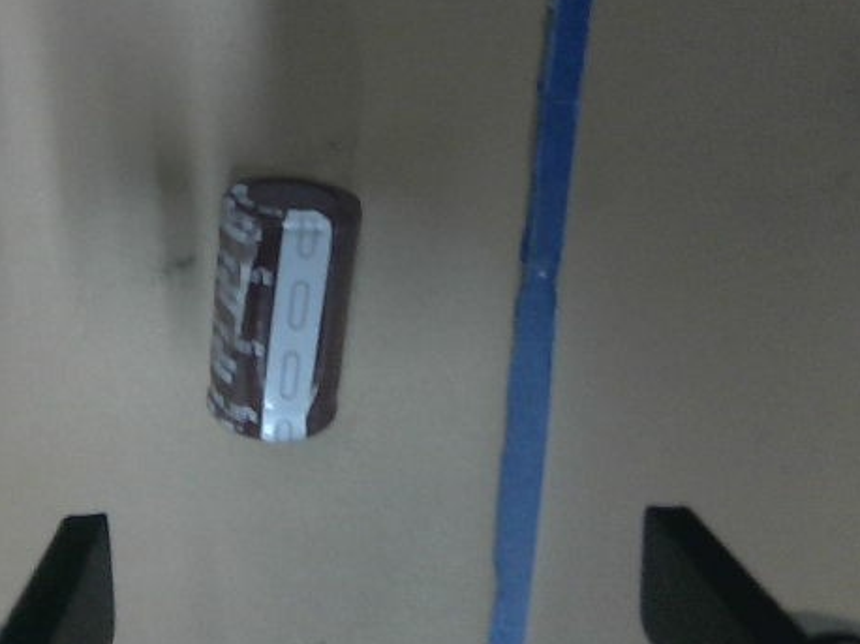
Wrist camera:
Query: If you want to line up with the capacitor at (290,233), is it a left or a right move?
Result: Left.
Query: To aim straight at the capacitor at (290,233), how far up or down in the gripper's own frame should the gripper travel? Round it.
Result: Up: 5 centimeters.
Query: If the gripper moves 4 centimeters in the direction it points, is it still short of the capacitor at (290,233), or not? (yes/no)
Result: No.
